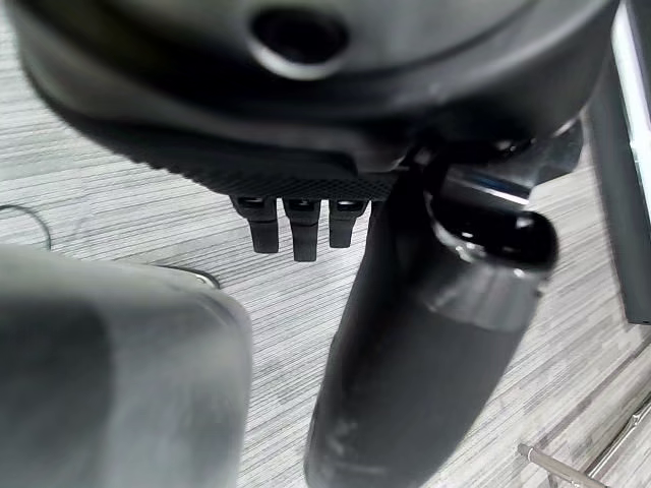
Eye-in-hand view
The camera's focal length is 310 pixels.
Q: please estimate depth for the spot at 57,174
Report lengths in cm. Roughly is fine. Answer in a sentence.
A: From where the picture was taken, the spot at 57,174 is about 48 centimeters away.
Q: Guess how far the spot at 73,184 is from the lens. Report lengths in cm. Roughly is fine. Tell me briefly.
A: The depth of the spot at 73,184 is 48 centimeters.
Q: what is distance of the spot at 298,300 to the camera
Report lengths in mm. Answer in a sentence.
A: The spot at 298,300 lies at roughly 631 millimeters from the camera.
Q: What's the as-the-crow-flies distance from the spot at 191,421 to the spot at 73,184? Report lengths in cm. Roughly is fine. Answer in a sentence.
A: The direct distance between the spot at 191,421 and the spot at 73,184 works out to 50 centimeters.
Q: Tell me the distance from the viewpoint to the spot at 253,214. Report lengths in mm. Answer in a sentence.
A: Relative to the camera, the spot at 253,214 sits at a depth of 124 millimeters.
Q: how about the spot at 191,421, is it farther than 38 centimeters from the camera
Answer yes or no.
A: No
